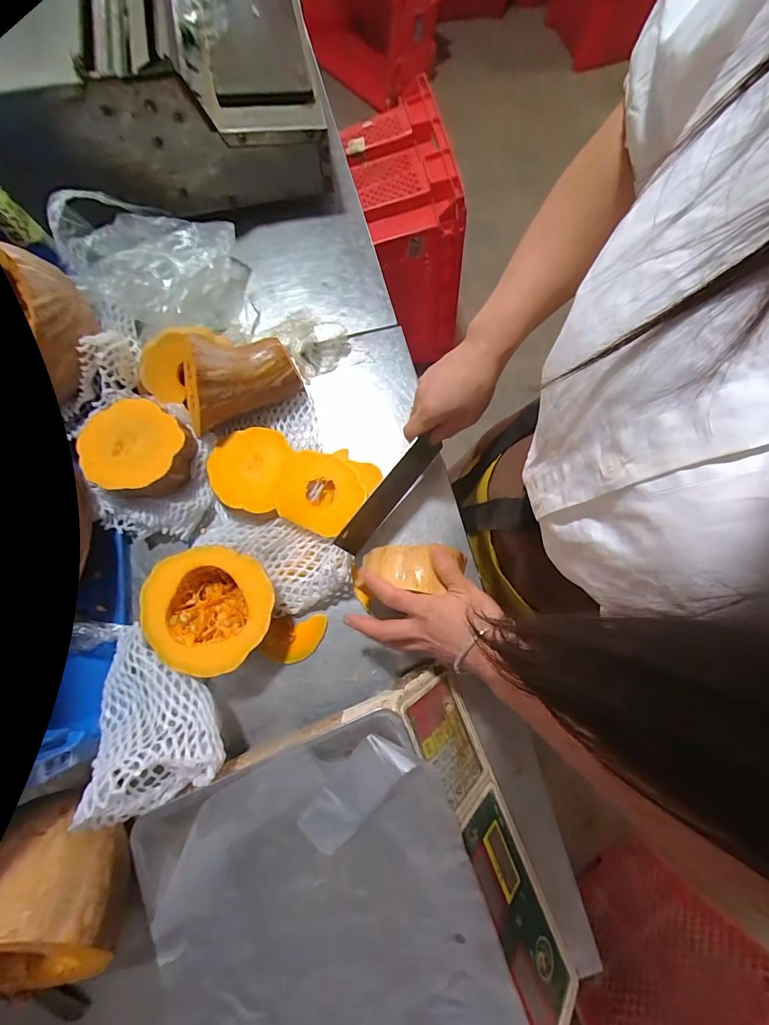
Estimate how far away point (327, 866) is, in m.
0.28
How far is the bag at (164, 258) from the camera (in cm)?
51.1
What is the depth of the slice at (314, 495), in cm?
46.6
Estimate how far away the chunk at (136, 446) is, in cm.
44.5
